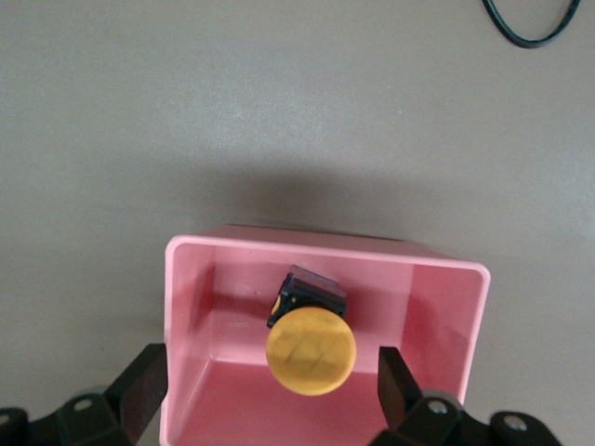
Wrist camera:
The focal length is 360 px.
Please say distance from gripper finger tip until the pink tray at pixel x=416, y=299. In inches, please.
approximately 4 inches

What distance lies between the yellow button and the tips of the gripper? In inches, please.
approximately 1 inch

